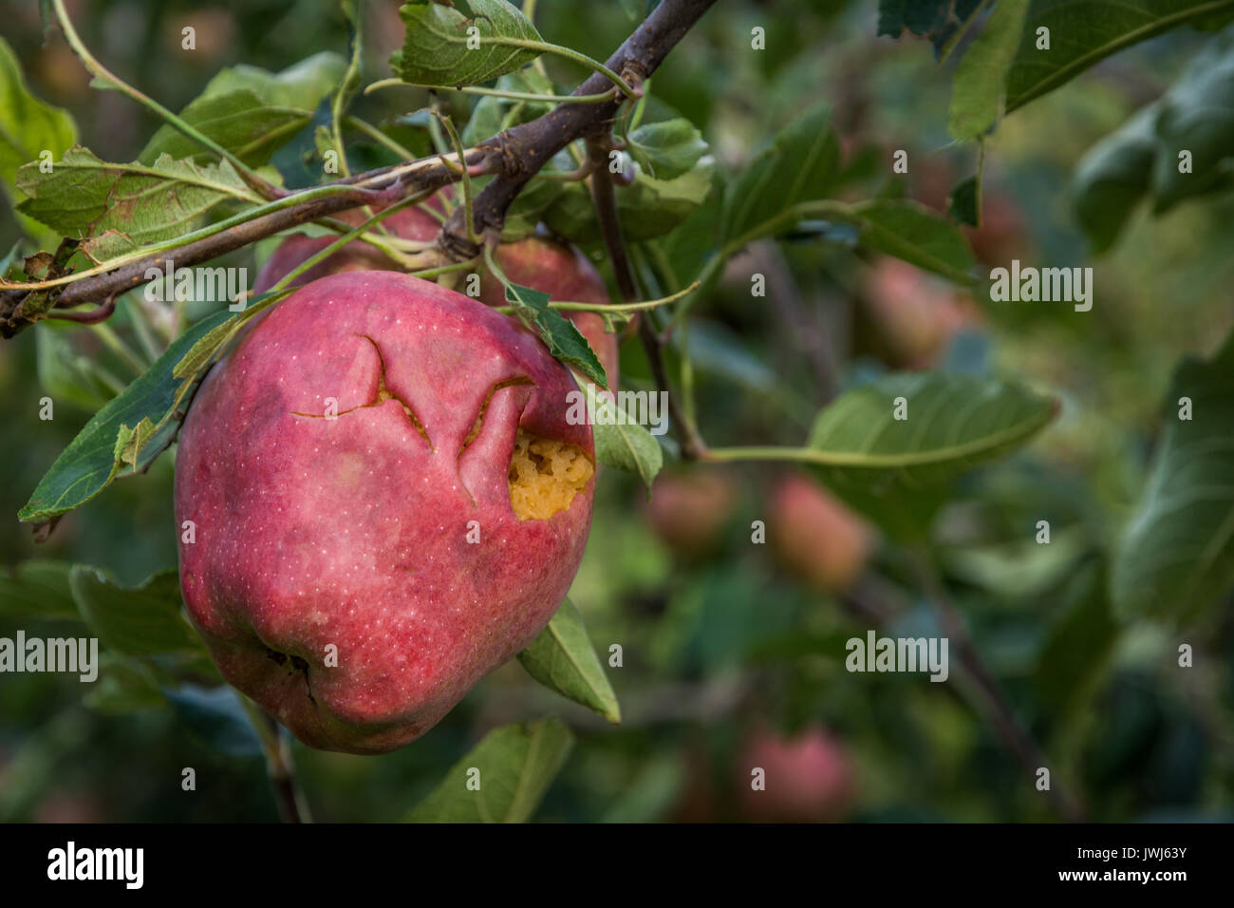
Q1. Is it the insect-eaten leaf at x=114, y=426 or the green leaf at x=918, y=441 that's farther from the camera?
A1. The green leaf.

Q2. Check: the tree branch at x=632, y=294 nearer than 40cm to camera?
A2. Yes.

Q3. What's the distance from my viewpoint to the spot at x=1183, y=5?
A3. Approximately 33.0cm.

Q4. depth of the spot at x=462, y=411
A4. Approximately 25.9cm.

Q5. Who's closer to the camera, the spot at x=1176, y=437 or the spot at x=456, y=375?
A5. The spot at x=456, y=375.

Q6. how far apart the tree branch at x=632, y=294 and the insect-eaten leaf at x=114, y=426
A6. Approximately 9.5cm.

